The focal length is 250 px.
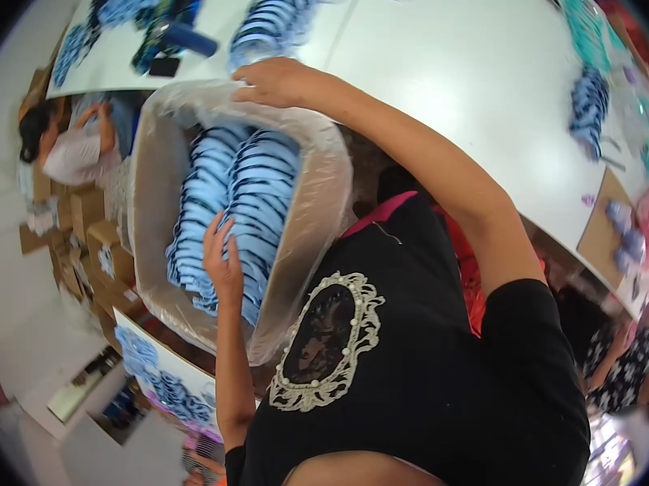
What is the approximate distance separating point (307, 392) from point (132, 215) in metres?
0.534

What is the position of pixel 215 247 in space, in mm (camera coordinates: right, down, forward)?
(-190, 7, 407)

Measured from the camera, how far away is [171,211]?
584mm

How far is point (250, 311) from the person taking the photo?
0.613 meters

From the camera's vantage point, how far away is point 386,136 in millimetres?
236

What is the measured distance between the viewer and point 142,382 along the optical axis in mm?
1422

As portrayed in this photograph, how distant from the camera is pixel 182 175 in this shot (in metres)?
0.553

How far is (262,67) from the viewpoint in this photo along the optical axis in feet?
0.806

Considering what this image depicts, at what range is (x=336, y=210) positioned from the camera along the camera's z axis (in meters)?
0.475

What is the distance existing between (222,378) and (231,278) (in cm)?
19.3

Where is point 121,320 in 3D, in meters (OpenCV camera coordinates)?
(-1.327, 0.499, 1.176)

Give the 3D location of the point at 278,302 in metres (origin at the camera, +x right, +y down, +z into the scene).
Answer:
(-0.091, 0.117, 0.482)

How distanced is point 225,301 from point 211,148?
1.152ft

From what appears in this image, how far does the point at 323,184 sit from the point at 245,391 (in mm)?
401

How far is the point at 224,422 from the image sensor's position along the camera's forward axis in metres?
0.347

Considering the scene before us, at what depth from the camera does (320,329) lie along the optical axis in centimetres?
32.3
